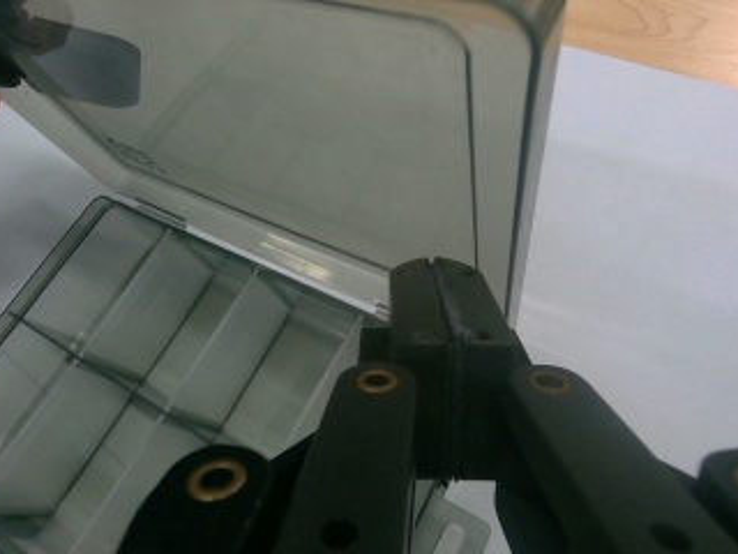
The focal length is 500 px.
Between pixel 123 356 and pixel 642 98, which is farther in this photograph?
pixel 642 98

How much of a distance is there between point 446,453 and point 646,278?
16.9 cm

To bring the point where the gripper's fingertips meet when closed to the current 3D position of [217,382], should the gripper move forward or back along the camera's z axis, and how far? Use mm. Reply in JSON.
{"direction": "forward", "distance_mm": 92}

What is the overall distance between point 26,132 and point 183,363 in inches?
8.80

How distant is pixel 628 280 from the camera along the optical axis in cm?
21.1

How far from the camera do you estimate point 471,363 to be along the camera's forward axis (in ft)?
0.257

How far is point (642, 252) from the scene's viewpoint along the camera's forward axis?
0.215 meters

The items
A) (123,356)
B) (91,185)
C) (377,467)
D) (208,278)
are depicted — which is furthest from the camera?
(91,185)

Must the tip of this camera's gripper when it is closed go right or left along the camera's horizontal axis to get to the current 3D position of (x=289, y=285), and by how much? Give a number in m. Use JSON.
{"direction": "left", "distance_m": 0.046}

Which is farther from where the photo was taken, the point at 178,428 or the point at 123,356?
the point at 123,356

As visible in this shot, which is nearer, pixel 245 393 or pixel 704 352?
pixel 704 352

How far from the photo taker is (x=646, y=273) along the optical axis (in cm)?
21.1

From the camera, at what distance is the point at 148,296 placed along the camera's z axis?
0.723 ft

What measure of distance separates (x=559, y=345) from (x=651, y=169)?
9.9 centimetres

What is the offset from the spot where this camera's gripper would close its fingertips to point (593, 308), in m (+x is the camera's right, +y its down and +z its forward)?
(0.083, 0.007, 0.097)

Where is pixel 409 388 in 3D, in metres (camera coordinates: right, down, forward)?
(0.006, 0.016, 0.071)

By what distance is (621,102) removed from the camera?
0.824 ft

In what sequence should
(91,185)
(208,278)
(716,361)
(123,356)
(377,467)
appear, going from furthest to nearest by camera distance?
(91,185), (208,278), (123,356), (716,361), (377,467)

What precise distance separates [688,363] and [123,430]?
0.794ft

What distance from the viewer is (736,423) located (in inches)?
7.05

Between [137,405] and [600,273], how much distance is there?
0.713ft

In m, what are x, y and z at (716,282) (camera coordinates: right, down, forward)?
(0.145, 0.002, 0.203)

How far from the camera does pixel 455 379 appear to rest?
79 millimetres

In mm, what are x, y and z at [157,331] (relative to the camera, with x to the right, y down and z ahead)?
(-97, 25, 234)

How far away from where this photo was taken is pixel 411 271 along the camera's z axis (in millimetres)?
118

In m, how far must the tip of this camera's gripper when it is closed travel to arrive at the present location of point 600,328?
0.126

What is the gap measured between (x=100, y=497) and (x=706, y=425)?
9.72 inches
